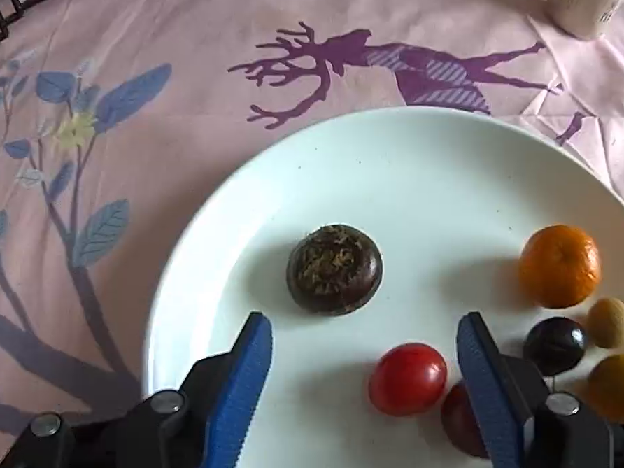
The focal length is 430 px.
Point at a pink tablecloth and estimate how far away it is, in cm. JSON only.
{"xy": [153, 40], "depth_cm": 27.8}
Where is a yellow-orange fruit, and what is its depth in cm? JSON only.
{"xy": [618, 386], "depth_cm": 15.4}
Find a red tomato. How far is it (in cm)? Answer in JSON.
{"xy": [406, 379], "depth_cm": 15.5}
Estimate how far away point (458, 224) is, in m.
0.22
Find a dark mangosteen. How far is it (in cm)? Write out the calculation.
Location: (335, 268)
Edges: (286, 270), (382, 270)
Size in pixels = 382 - 286 = 96 px
True size: about 4.1 cm
Depth = focal length * true size / size in pixels = 430 * 4.1 / 96 = 18.4 cm
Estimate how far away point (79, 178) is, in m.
0.21
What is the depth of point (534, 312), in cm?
20.1
